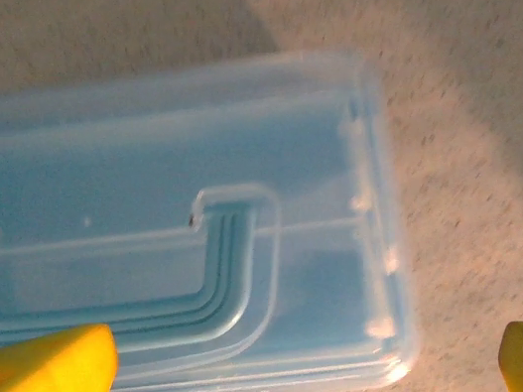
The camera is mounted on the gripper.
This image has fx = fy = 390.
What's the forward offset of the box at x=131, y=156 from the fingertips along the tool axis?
8.2 inches
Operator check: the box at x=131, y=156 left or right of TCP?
left
